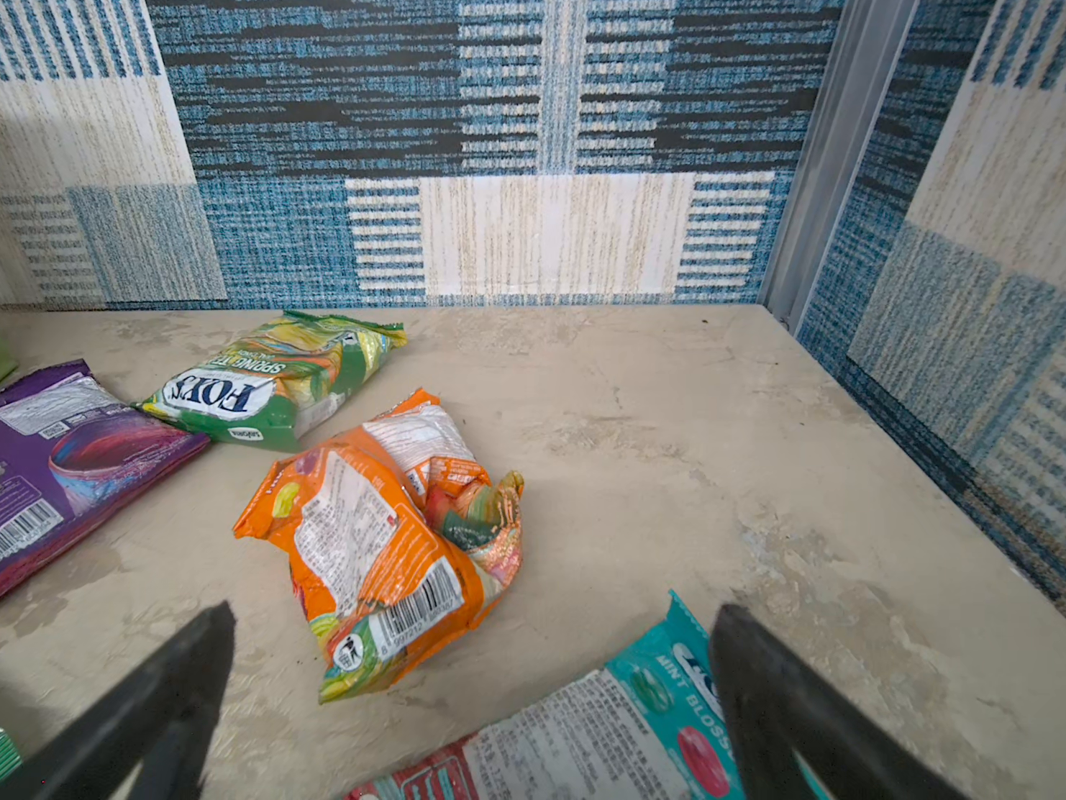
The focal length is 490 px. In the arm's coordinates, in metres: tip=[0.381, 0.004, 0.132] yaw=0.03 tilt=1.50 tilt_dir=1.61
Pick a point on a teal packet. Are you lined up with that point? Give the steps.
Teal packet: at (631, 714)
Spot straight below the gripper: below the image
Gap right in the image ~ 0.054 m
Gap up in the image ~ 0.028 m
Image right, in the arm's axes = (cos(yaw), sin(yaw)) = (cos(0.03), sin(0.03)) = (1.000, 0.030)
Image up, in the arm's axes = (-sin(yaw), cos(yaw)) = (-0.030, 1.000)
Move = gap right * image right + gap up * image up = 0.054 * (1.000, 0.030) + 0.028 * (-0.030, 1.000) = (0.053, 0.030) m
Goal = tip + move = (0.381, 0.004) + (0.053, 0.030) = (0.434, 0.034) m
Length of the move = sqrt(0.053**2 + 0.030**2) = 0.061 m
Lined up (within 0.02 m)? 0.061 >= 0.02, so no
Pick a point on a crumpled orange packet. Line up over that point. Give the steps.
Crumpled orange packet: at (385, 534)
Spot straight below the gripper: below the image
Gap right in the image ~ -0.034 m
Gap up in the image ~ 0.079 m
Image right, in the arm's axes = (cos(yaw), sin(yaw)) = (cos(0.03), sin(0.03)) = (1.000, 0.030)
Image up, in the arm's axes = (-sin(yaw), cos(yaw)) = (-0.030, 1.000)
Move = gap right * image right + gap up * image up = -0.034 * (1.000, 0.030) + 0.079 * (-0.030, 1.000) = (-0.036, 0.078) m
Goal = tip + move = (0.381, 0.004) + (-0.036, 0.078) = (0.345, 0.082) m
Length of the move = sqrt((-0.036)**2 + 0.078**2) = 0.086 m
Lined up already (within 0.02 m)? 0.086 >= 0.02, so no
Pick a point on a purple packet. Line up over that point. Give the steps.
Purple packet: at (4, 475)
Spot straight below the gripper: below the image
Gap right in the image ~ -0.253 m
Gap up in the image ~ 0.144 m
Image right, in the arm's axes = (cos(yaw), sin(yaw)) = (cos(0.03), sin(0.03)) = (1.000, 0.030)
Image up, in the arm's axes = (-sin(yaw), cos(yaw)) = (-0.030, 1.000)
Move = gap right * image right + gap up * image up = -0.253 * (1.000, 0.030) + 0.144 * (-0.030, 1.000) = (-0.257, 0.136) m
Goal = tip + move = (0.381, 0.004) + (-0.257, 0.136) = (0.124, 0.140) m
Length of the move = sqrt((-0.257)**2 + 0.136**2) = 0.291 m
Lined up already (within 0.02 m)? 0.291 >= 0.02, so no
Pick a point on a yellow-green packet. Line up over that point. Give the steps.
Yellow-green packet: at (274, 385)
Spot straight below the gripper: below the image
Gap right in the image ~ -0.121 m
Gap up in the image ~ 0.198 m
Image right, in the arm's axes = (cos(yaw), sin(yaw)) = (cos(0.03), sin(0.03)) = (1.000, 0.030)
Image up, in the arm's axes = (-sin(yaw), cos(yaw)) = (-0.030, 1.000)
Move = gap right * image right + gap up * image up = -0.121 * (1.000, 0.030) + 0.198 * (-0.030, 1.000) = (-0.127, 0.194) m
Goal = tip + move = (0.381, 0.004) + (-0.127, 0.194) = (0.254, 0.198) m
Length of the move = sqrt((-0.127)**2 + 0.194**2) = 0.232 m
Lined up already (within 0.02 m)? 0.232 >= 0.02, so no
